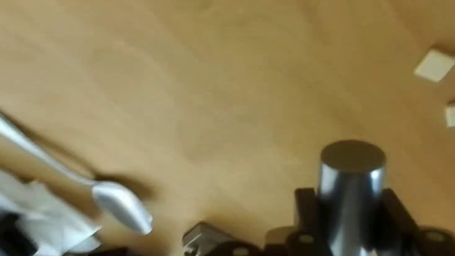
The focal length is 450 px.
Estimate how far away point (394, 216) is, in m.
0.142
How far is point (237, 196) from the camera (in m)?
0.406
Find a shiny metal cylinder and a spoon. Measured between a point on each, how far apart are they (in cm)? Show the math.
Shiny metal cylinder: at (352, 158), depth ≈ 14.6 cm
Spoon: at (115, 198), depth ≈ 40.6 cm
Offset across the image ≈ 16.5 cm
Depth offset = 40.6 − 14.6 = 26.0 cm
Straight-line distance = √(offset across the image² + depth offset²) = √(16.5² + 26.0²) = 30.8 cm
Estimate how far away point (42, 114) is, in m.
0.349
